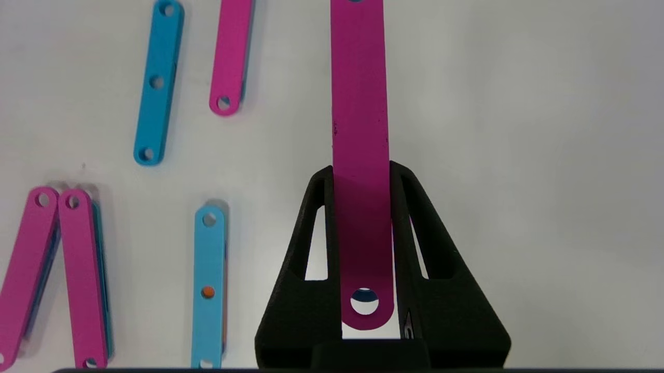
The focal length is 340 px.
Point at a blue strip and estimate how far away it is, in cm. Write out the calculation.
Position in the image: (143, 144)
Endpoints: (144, 80), (173, 84)
Size in pixels = √((173 − 144)² + (84 − 80)²) = 29 px
True size ≈ 2.0 cm
Distance = focal length × true size ÷ size in pixels = 340 × 2.0 ÷ 29 = 23.4 cm
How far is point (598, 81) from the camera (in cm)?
25.2
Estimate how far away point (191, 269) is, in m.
0.242
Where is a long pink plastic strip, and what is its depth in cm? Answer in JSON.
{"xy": [38, 226], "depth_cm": 22.8}
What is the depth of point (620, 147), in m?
0.253
